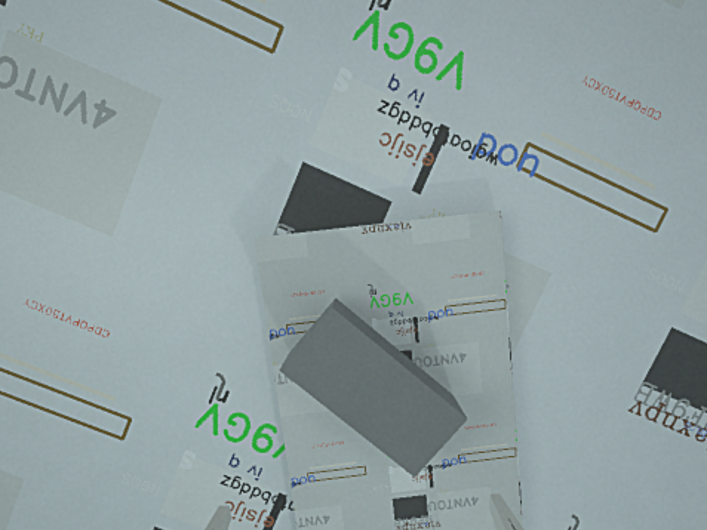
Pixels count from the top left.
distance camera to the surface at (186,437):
8.7 inches.
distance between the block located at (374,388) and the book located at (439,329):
1.9 inches.
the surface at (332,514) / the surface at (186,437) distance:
3.5 inches.
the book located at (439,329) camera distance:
8.1 inches.
